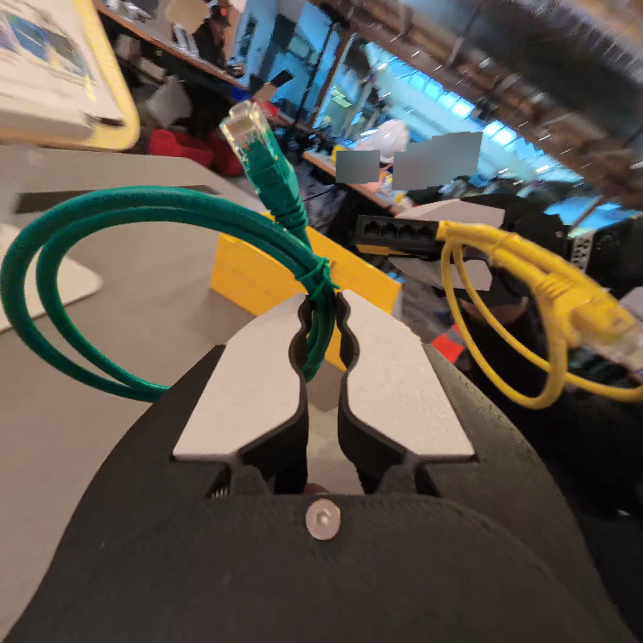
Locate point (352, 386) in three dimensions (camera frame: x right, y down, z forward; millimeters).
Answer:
(8, 18, 79)

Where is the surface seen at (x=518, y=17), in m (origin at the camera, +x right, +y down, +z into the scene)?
(2.022, -3.121, 2.912)

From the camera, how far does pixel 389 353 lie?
0.296 ft

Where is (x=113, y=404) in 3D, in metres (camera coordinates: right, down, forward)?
(-0.182, 0.072, 0.257)

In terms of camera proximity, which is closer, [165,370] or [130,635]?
[130,635]

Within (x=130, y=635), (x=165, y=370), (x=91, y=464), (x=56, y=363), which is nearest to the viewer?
(x=130, y=635)

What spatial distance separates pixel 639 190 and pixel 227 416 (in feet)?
23.792

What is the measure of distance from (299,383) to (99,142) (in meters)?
0.338

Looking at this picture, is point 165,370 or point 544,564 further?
point 165,370

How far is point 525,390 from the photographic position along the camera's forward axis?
1.177ft

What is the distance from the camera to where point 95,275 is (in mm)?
359

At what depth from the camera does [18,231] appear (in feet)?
1.142

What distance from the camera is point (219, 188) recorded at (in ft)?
2.620

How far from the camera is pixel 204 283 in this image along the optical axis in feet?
1.471

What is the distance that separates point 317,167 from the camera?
1872 mm

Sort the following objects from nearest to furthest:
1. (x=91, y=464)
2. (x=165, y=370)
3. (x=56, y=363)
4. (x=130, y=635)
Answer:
1. (x=130, y=635)
2. (x=56, y=363)
3. (x=91, y=464)
4. (x=165, y=370)

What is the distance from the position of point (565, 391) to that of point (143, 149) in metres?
3.432

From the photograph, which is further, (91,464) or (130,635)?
(91,464)

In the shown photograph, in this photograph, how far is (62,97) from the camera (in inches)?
9.61

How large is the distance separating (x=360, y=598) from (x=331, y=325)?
0.341 ft

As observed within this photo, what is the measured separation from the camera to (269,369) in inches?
3.33

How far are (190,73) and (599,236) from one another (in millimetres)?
2790

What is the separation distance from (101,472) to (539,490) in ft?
0.287
